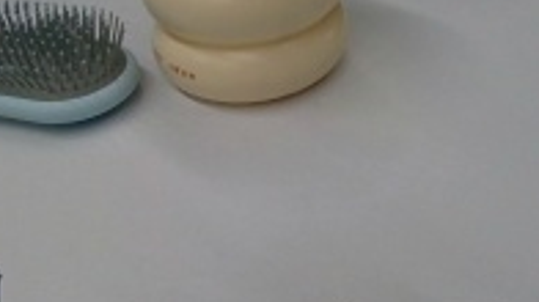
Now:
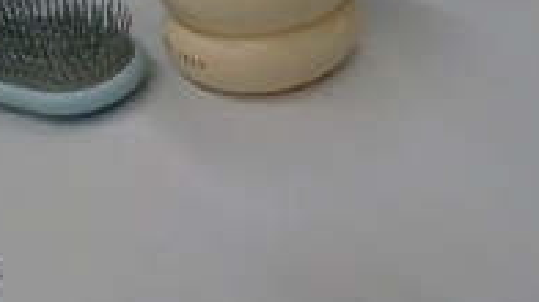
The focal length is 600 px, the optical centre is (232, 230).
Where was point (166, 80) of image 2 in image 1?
[157, 91]
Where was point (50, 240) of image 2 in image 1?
[43, 250]
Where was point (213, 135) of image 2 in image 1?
[204, 145]
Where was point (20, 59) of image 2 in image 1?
[11, 71]
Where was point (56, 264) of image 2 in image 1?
[48, 275]
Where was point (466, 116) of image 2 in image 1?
[453, 123]
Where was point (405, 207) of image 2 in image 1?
[395, 213]
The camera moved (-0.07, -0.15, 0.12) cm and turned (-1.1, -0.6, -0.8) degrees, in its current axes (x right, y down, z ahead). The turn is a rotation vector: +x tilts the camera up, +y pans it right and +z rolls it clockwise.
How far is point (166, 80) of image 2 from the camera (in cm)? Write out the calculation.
Same point in image 1: (157, 91)
Lens distortion: small
Without the rotation = (157, 91) rotated by (1.1, 0.6, 0.8) degrees = (165, 78)
Parallax in y = 78 - 80 = -2 px, too small to triangulate
Depth by eye ≈ 31.9 cm
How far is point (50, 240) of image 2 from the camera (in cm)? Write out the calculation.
Same point in image 1: (43, 250)
Lens distortion: small
Without the rotation = (43, 250) rotated by (1.1, 0.6, 0.8) degrees = (50, 236)
Parallax in y = 236 - 240 = -4 px, too small to triangulate
Depth by eye ≈ 24.8 cm
